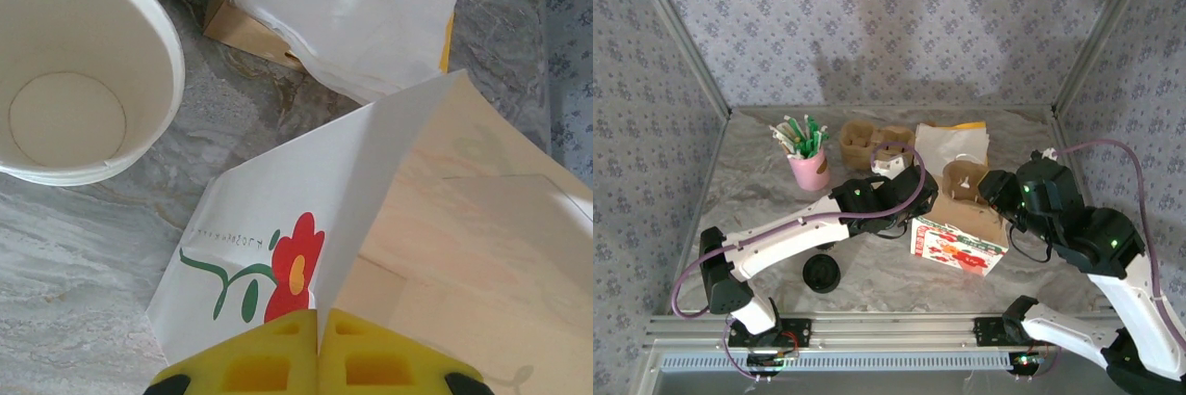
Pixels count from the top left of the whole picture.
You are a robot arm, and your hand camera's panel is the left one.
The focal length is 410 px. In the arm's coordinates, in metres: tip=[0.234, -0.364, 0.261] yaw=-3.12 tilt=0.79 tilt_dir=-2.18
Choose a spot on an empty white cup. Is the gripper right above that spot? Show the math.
Empty white cup: at (70, 64)
Spot straight below the gripper: (145, 274)
Error right in the picture ≈ -0.059 m
Error up in the picture ≈ 0.124 m
Picture right, in the arm's axes = (cos(yaw), sin(yaw)) = (cos(-3.12), sin(-3.12)) = (-1.000, -0.022)
Picture up, in the arm's axes = (-sin(yaw), cos(yaw)) = (0.022, -1.000)
Move = error right · picture right + error up · picture up = -0.059 · (-1.000, -0.022) + 0.124 · (0.022, -1.000) = (0.062, -0.123) m
New position = tip + move = (0.234, -0.364) + (0.062, -0.123) = (0.296, -0.487) m
Distance to move = √(0.062² + (-0.123)²) = 0.138 m
Lined up (within 0.02 m)? 0.138 ≥ 0.02, so no
